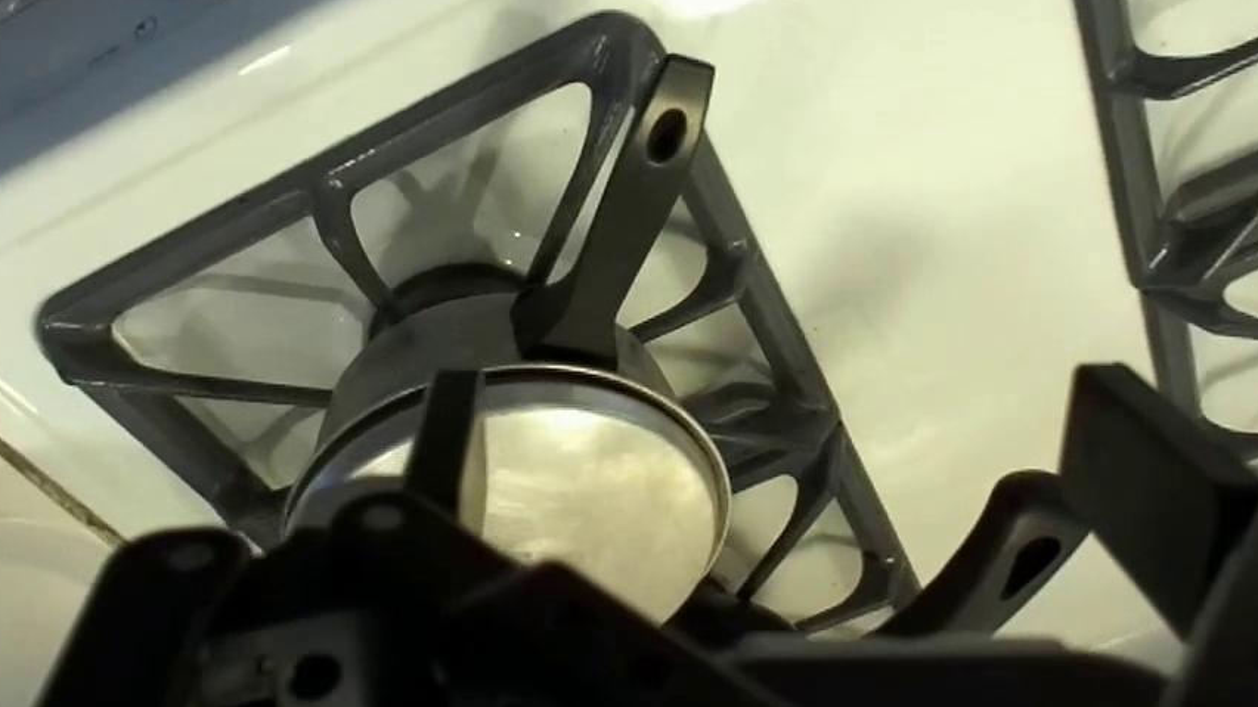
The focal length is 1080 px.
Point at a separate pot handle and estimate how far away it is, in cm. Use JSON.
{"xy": [984, 576], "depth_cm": 36.1}
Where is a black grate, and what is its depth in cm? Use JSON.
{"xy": [332, 176], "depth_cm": 38.4}
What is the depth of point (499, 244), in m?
0.452
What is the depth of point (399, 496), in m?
0.118
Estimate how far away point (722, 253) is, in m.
0.433
